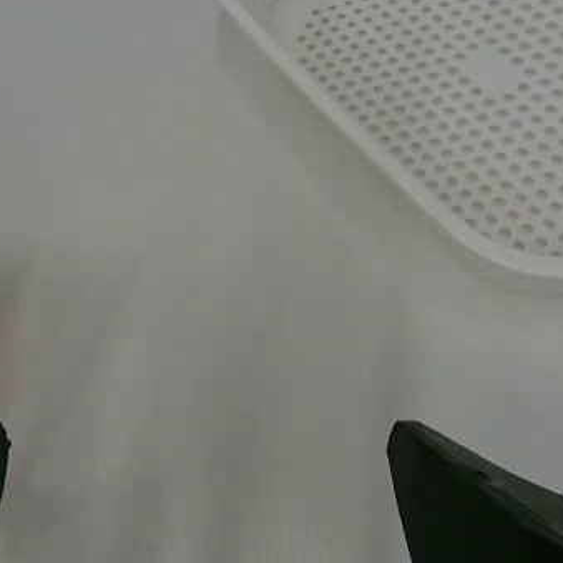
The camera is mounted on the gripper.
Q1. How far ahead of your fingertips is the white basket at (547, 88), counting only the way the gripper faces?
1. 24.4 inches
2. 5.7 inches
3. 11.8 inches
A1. 3

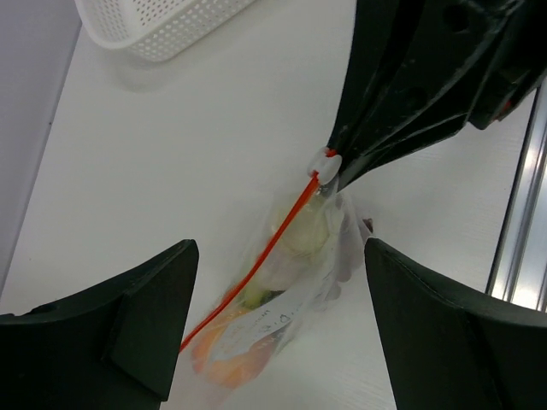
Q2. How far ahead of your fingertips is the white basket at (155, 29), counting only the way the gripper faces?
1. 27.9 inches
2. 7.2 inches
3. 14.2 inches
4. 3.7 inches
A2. 3

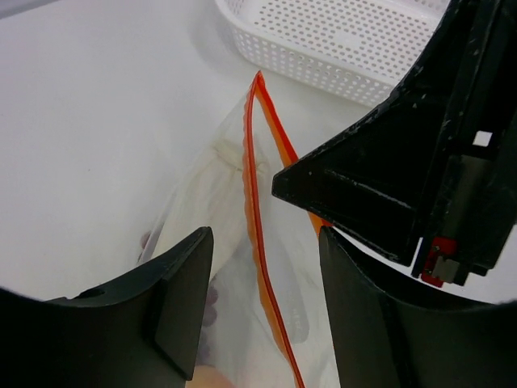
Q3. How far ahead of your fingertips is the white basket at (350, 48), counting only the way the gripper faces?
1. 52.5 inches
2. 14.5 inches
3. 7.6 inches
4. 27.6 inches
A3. 2

